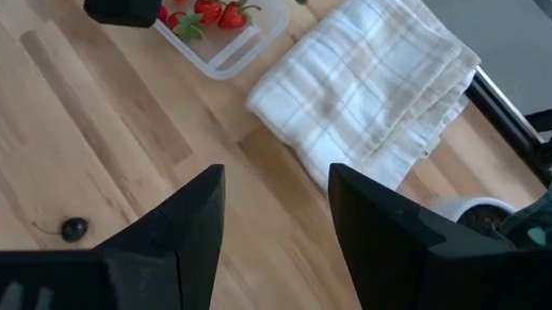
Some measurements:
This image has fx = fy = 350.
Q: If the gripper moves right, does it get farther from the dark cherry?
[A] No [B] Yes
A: [B]
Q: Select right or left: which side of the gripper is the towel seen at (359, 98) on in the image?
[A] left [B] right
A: [B]
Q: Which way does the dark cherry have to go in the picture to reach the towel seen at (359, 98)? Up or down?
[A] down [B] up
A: [B]
